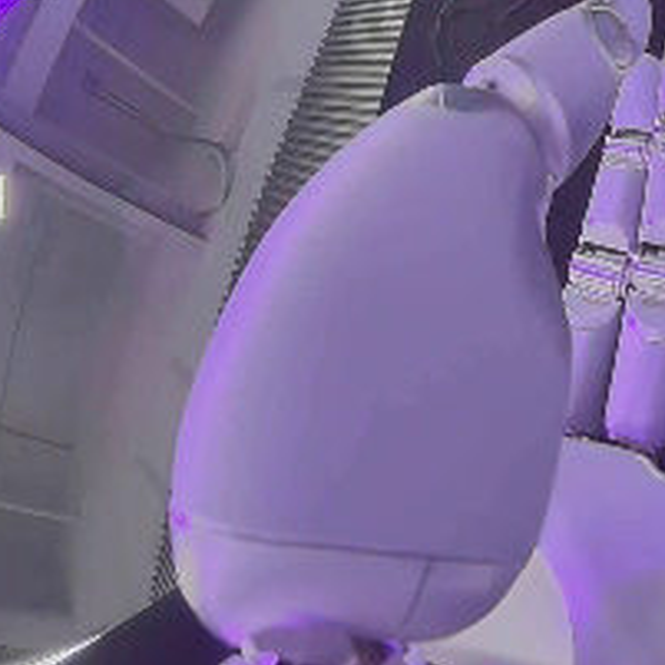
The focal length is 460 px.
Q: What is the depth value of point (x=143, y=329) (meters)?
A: 1.65
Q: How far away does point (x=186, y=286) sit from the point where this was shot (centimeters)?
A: 168
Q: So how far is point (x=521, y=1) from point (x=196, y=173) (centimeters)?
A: 128
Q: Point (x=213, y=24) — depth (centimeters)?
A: 170
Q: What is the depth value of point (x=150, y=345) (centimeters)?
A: 166
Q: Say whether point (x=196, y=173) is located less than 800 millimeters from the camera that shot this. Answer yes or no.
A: no
